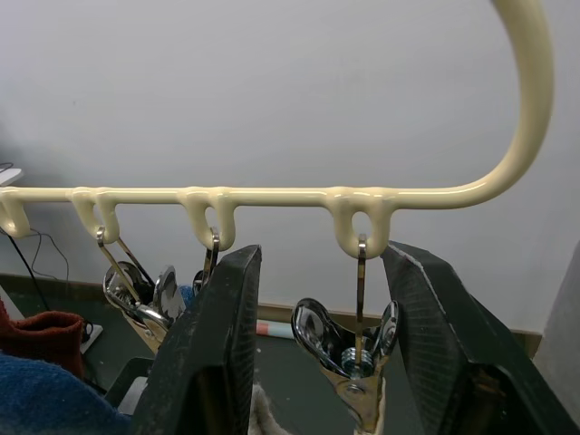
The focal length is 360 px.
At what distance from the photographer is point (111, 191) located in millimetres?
118

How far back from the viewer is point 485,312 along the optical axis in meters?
0.067

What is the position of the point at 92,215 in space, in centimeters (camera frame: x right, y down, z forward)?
(-7.5, 0.0, 13.1)

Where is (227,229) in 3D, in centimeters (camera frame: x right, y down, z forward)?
(-2.1, 0.5, 11.5)

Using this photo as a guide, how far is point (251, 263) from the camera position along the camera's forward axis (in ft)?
0.284

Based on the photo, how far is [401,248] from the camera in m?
0.092

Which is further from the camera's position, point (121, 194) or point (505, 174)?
point (121, 194)

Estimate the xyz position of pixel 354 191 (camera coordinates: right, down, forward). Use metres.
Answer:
(0.017, -0.006, 0.096)

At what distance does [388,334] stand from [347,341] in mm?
12

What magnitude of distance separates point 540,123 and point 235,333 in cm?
8.0

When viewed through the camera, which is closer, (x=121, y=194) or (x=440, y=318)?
(x=440, y=318)

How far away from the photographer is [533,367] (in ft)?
0.197

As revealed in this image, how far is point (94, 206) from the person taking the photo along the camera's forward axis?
0.135 meters

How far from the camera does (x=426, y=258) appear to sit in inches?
3.22

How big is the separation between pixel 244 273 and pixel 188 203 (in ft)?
0.143

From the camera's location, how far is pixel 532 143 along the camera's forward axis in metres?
0.080

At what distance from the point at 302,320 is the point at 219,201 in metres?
0.043

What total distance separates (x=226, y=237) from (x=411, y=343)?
64 mm

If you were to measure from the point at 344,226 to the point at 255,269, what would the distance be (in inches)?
1.14

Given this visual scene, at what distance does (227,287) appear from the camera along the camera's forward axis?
2.91 inches
